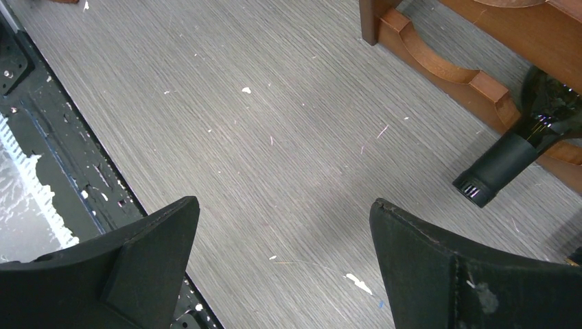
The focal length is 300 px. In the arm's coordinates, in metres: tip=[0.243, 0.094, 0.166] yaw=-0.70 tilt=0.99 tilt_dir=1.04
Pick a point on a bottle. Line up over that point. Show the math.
Bottle: pixel (548, 123)
Spot straight below the gripper: (322, 199)
Offset right in the picture ≈ 0.170 m
Offset up in the picture ≈ 0.054 m
Picture right, in the arm's axes = (cos(yaw), sin(yaw)) = (cos(-0.70), sin(-0.70)) = (0.765, -0.644)
Picture up, in the arm's axes = (-sin(yaw), cos(yaw)) = (0.644, 0.765)
Move = offset right * picture right + offset up * picture up = 0.170 * (0.765, -0.644) + 0.054 * (0.644, 0.765) = (0.165, -0.068) m
Goal = tip + move = (0.243, 0.094) + (0.165, -0.068) = (0.408, 0.026) m
Distance to move = sqrt(0.165^2 + (-0.068)^2) = 0.178 m
Already lined up (within 0.02 m)? 0.178 >= 0.02, so no
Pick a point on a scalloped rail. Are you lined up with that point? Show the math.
Scalloped rail: pixel (469, 86)
Spot straight below the gripper: (322, 199)
Offset right in the picture ≈ 0.125 m
Offset up in the picture ≈ 0.091 m
Picture right, in the arm's axes = (cos(yaw), sin(yaw)) = (cos(-0.70), sin(-0.70)) = (0.765, -0.644)
Picture up, in the arm's axes = (-sin(yaw), cos(yaw)) = (0.644, 0.765)
Move = offset right * picture right + offset up * picture up = 0.125 * (0.765, -0.644) + 0.091 * (0.644, 0.765) = (0.154, -0.011) m
Goal = tip + move = (0.243, 0.094) + (0.154, -0.011) = (0.397, 0.083) m
Distance to move = sqrt(0.154^2 + (-0.011)^2) = 0.154 m
Lined up (within 0.02 m)? 0.154 >= 0.02, so no
